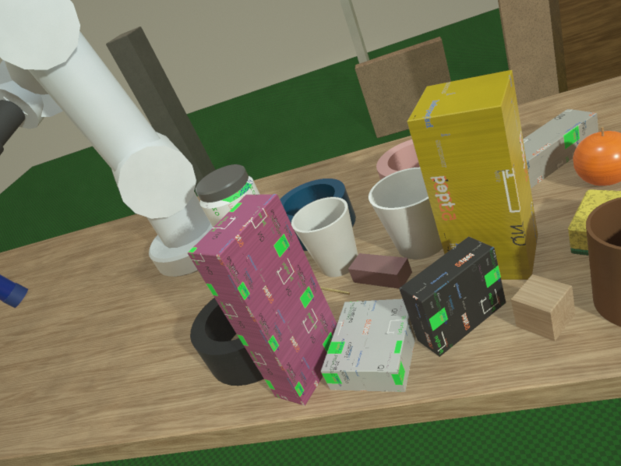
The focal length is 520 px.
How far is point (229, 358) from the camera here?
1.665 ft

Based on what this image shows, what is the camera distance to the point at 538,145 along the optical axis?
0.625 meters

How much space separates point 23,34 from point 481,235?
533 millimetres

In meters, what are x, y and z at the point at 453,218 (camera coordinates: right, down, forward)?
(0.138, -0.014, 0.496)

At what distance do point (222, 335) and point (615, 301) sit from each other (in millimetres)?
390

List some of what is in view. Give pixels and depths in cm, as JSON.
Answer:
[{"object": "box", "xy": [453, 294], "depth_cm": 45.1}, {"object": "cup", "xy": [329, 239], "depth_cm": 58.3}]

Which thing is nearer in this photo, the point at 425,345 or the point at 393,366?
the point at 393,366

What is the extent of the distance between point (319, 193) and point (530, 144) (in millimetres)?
284

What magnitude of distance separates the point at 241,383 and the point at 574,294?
1.091 feet

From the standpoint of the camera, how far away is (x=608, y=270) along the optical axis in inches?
15.88

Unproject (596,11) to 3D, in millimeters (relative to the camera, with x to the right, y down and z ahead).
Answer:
(1041, -807, 1876)

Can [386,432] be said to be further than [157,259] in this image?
Yes

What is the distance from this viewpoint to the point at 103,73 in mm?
642

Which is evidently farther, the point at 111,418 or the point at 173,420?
the point at 111,418

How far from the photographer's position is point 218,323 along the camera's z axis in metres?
0.580

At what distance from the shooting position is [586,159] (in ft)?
1.836

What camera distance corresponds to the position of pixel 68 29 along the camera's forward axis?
0.583m

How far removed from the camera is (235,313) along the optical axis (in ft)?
1.416
